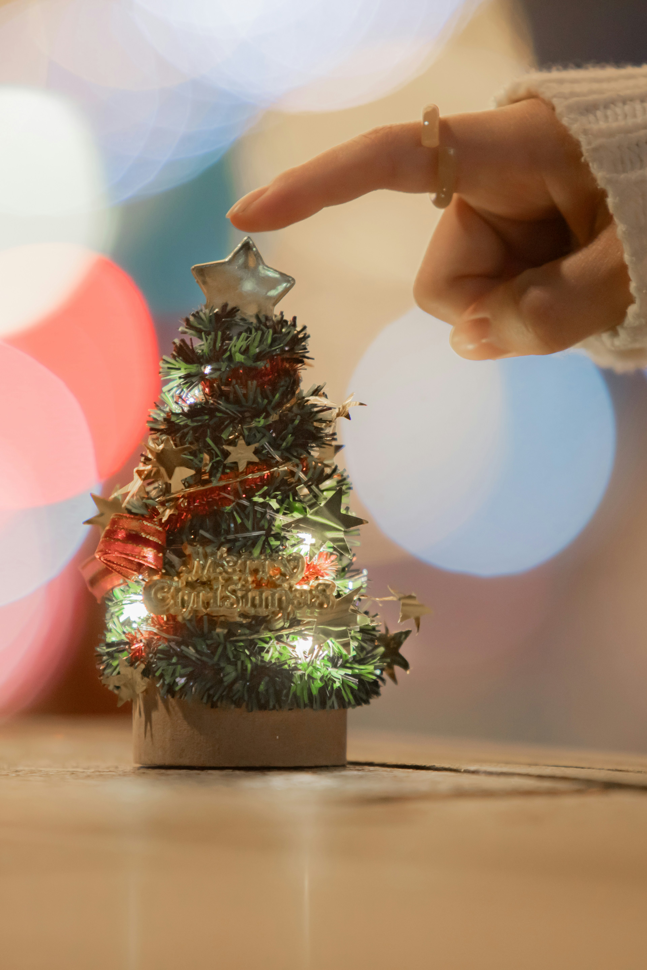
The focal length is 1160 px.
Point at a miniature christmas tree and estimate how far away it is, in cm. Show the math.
Location: (242, 526)
Edges: (234, 250), (249, 708)
Size in the image = √((249 − 234)² + (708 − 250)²) = 458 px
True size ≈ 10.9 cm
Distance from the camera = focal length × true size ÷ size in the image = 1160 × 10.9 ÷ 458 = 27.6 cm
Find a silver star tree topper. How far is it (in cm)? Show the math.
Location: (243, 281)
Edges: (191, 272), (290, 289)
Size in the image = √((290 − 191)² + (289 − 272)²) = 100 px
True size ≈ 2.5 cm
Distance from the camera = focal length × true size ÷ size in the image = 1160 × 2.5 ÷ 100 = 29.0 cm
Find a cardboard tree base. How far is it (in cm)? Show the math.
Location: (234, 735)
Edges: (133, 729), (344, 741)
Size in the image = √((344 − 133)² + (741 − 729)²) = 211 px
True size ≈ 4.8 cm
Distance from the camera = focal length × true size ÷ size in the image = 1160 × 4.8 ÷ 211 = 26.4 cm
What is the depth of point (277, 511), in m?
0.28
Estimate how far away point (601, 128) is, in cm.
19.1
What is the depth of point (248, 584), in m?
0.27
